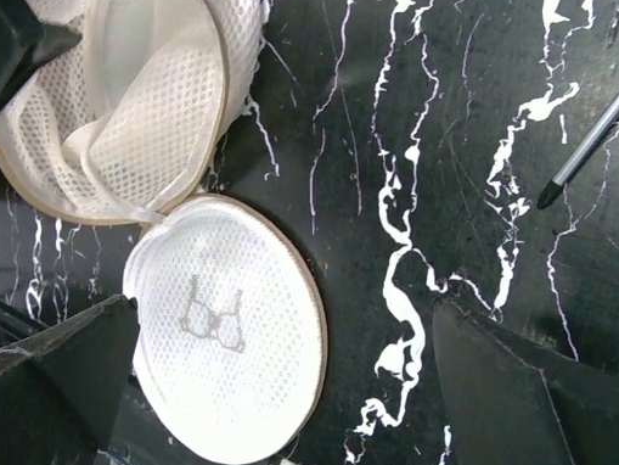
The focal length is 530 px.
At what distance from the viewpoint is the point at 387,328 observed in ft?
0.829

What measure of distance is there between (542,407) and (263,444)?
0.794ft

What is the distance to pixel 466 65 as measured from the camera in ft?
0.737

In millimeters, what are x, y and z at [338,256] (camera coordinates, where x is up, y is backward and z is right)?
(-12, -267, 15)

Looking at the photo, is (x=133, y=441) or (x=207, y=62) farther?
(x=133, y=441)

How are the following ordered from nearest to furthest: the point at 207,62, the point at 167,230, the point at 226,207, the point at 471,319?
the point at 471,319 < the point at 207,62 < the point at 226,207 < the point at 167,230

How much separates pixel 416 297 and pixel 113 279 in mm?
240

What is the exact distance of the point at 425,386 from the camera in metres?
0.242

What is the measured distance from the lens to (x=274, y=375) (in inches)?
11.43

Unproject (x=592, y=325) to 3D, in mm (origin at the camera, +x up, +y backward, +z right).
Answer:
(-36, -200, 109)

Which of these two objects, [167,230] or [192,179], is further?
[167,230]

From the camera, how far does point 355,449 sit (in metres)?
0.266

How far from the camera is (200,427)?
32.8 cm

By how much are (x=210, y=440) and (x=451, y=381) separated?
235 millimetres

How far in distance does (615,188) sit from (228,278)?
8.05 inches

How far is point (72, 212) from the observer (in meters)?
0.324

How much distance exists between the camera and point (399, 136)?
244mm

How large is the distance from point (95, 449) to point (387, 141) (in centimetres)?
18.1

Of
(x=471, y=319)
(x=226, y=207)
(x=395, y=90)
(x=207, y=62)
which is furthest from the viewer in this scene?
(x=226, y=207)

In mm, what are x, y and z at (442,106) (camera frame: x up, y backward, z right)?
(55, -232, 58)

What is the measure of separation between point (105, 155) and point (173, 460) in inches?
8.29

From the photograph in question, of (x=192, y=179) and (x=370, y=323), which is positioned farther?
(x=192, y=179)

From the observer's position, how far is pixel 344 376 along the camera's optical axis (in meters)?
0.268
